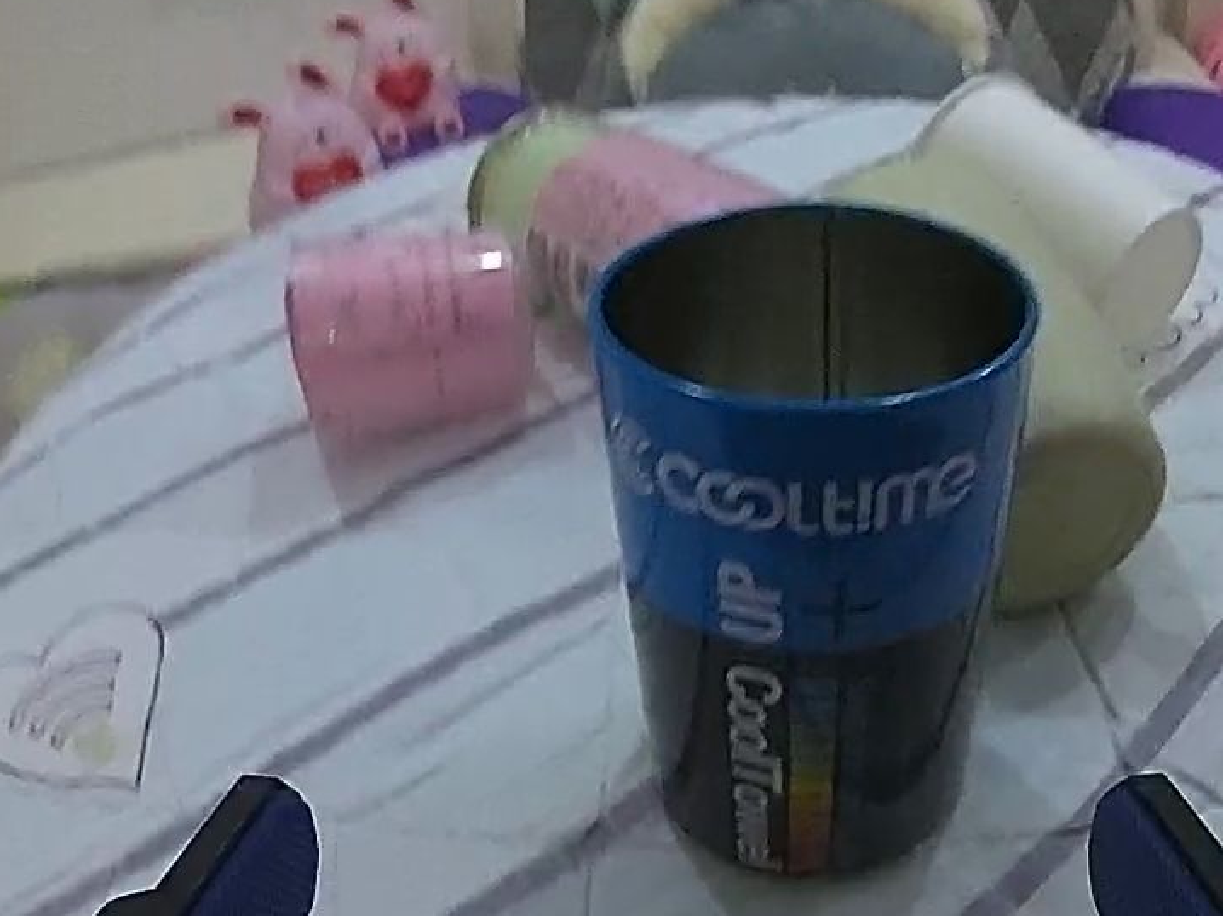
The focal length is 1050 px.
What is the camera-frame offset (left/right, up/down, forward/back) of the green cup @ x=1079, y=469 relative to the blue metal cup @ x=818, y=537? 65mm to the right, 11mm up, 74mm forward
Is the blue metal cup @ x=818, y=537 too wide for fingers limited to a 100mm opening? Return a boolean. false
